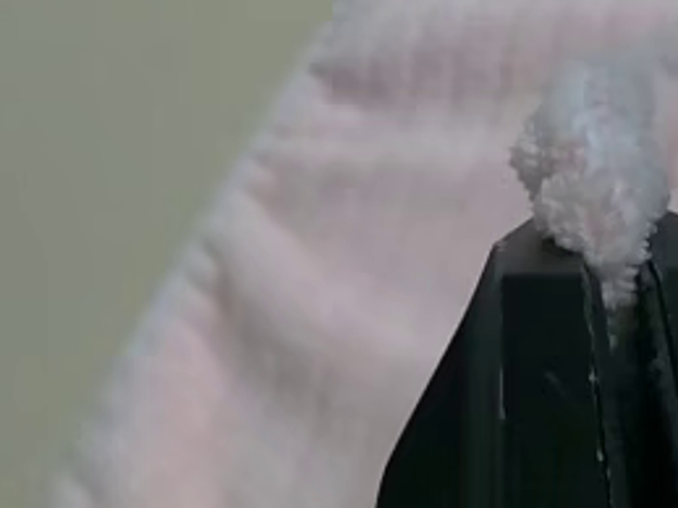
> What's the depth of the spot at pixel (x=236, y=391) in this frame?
It's roughly 0.213 metres from the lens.
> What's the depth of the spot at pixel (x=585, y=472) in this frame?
It's roughly 0.061 metres from the lens.
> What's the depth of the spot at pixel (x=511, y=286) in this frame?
It's roughly 0.075 metres from the lens.
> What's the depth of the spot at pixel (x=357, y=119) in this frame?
It's roughly 0.261 metres from the lens.
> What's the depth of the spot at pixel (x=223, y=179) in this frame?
It's roughly 0.268 metres from the lens.
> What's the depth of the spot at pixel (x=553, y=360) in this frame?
It's roughly 0.068 metres from the lens.
